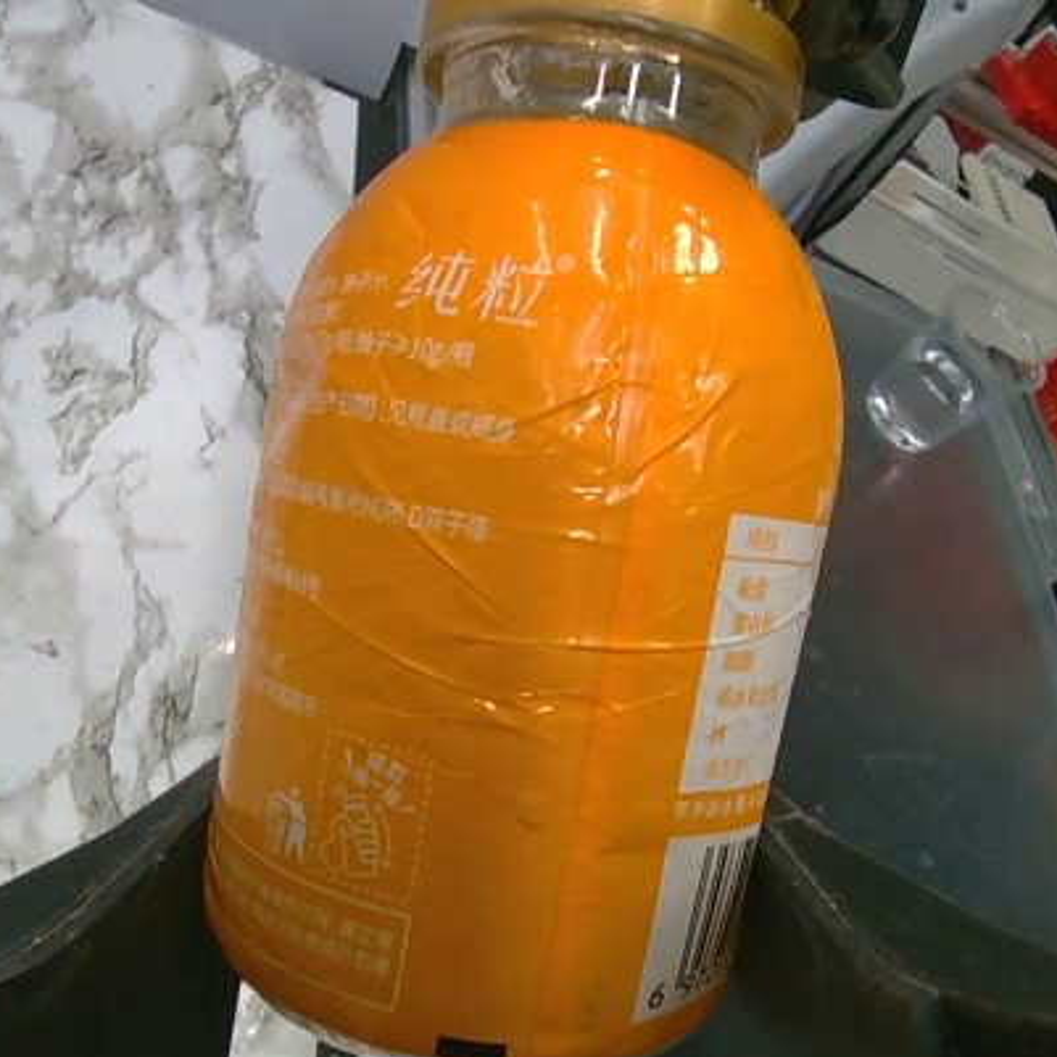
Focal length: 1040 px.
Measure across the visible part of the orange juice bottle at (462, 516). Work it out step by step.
Real size ≈ 5.5 cm
Edges: (259, 487), (815, 568)
Apparent size = √((815 − 259)² + (568 − 487)²) = 562 px
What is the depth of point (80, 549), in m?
0.399
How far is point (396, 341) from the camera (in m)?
0.090
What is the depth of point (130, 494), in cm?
42.2
